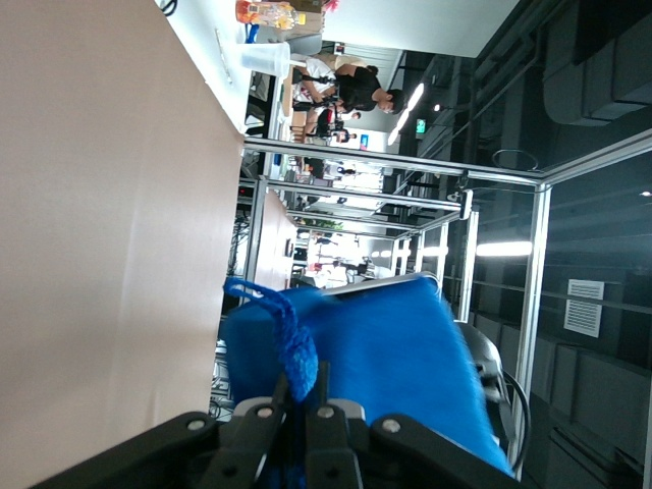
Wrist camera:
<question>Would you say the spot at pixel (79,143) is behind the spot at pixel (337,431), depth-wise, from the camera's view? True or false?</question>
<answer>true</answer>
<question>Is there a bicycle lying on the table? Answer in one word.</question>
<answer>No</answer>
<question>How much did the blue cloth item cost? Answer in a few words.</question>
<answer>The photo can't tell.</answer>
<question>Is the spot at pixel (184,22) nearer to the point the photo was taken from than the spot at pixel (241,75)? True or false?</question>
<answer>true</answer>
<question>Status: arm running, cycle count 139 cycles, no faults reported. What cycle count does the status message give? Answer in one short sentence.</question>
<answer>The cycle count is 139 cycles.</answer>
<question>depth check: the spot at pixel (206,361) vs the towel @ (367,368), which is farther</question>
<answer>the spot at pixel (206,361)</answer>
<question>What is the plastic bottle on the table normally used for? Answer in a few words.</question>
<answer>Holding liquid.</answer>
